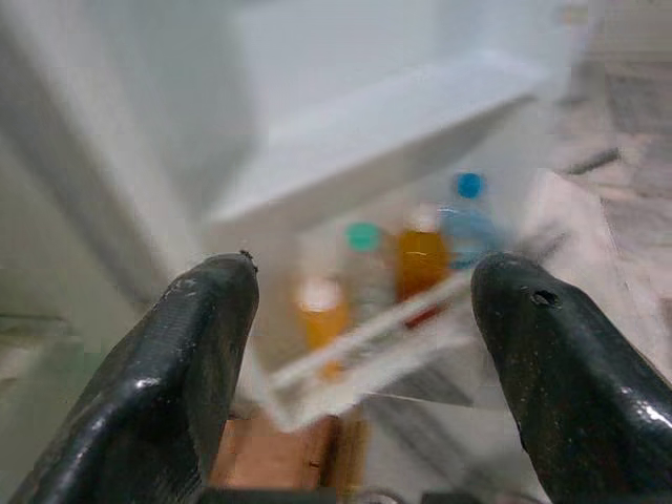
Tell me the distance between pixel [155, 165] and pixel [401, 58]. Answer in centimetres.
23.6 centimetres

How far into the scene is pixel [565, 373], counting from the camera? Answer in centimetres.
6.5 centimetres

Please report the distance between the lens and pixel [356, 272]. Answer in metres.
0.455 metres

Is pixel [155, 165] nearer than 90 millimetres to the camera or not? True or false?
False

